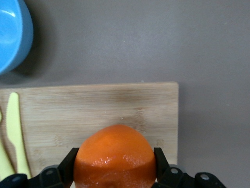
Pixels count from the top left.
Seen from the camera, the yellow toy knife near [13, 129] lies at a depth of 221 millimeters.
Point [154, 170] appears at a camera distance of 130 millimeters.
From the viewpoint of this photo, point [156, 76] is 225 millimeters away.
The 3D distance between the yellow toy knife near [13, 129] and point [44, 124] comes to 45 millimeters.
Measured point to point, point [154, 170] and point [171, 155] are 114 millimeters apart.
